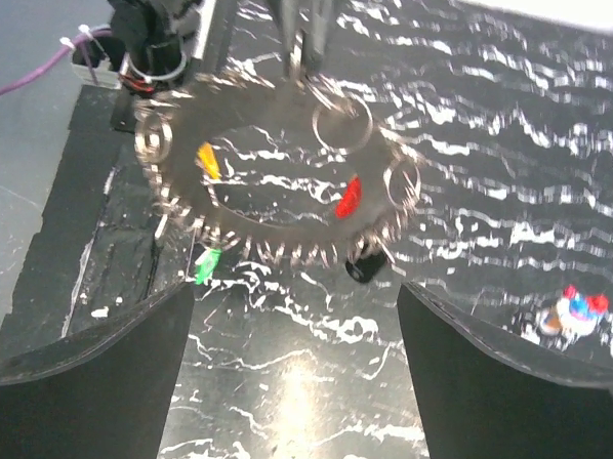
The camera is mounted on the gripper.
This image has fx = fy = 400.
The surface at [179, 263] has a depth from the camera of 41.6 cm.
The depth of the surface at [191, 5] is 40.6 cm.
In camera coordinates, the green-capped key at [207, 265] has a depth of 40.6 cm.
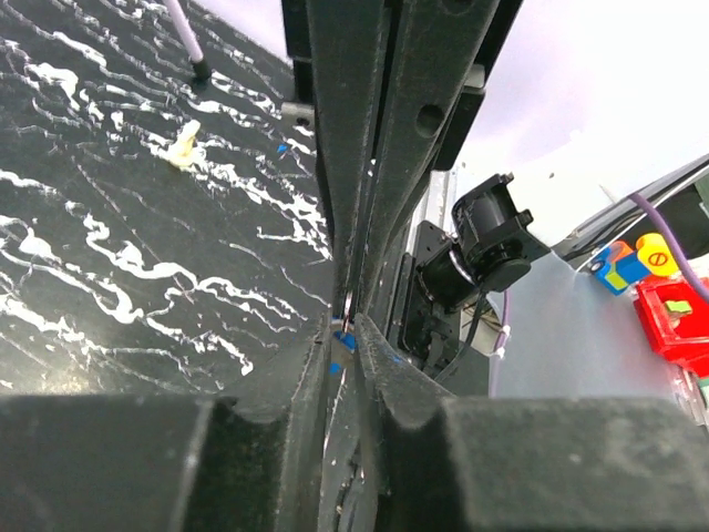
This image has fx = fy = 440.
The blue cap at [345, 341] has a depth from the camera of 15.9 cm.
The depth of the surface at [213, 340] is 33.5 cm.
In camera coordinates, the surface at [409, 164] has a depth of 13.6 cm.
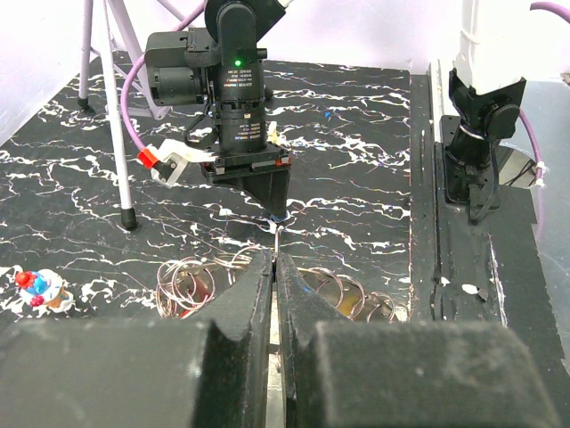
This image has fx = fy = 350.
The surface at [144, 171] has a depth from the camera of 55.7 cm.
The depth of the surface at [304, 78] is 70.5 cm.
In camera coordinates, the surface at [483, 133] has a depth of 46.1 cm.
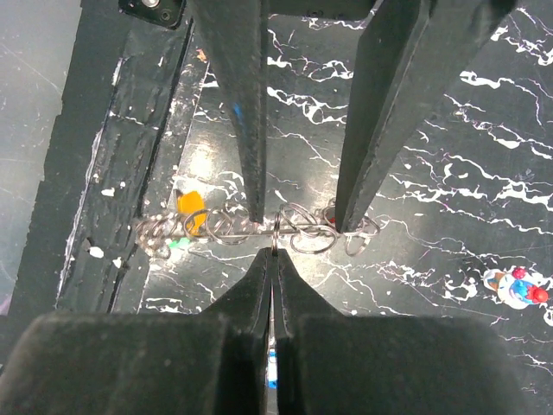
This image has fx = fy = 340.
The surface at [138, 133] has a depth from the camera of 40.1 cm.
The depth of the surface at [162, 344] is 3.1 cm.
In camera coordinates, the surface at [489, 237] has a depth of 40.9 cm.
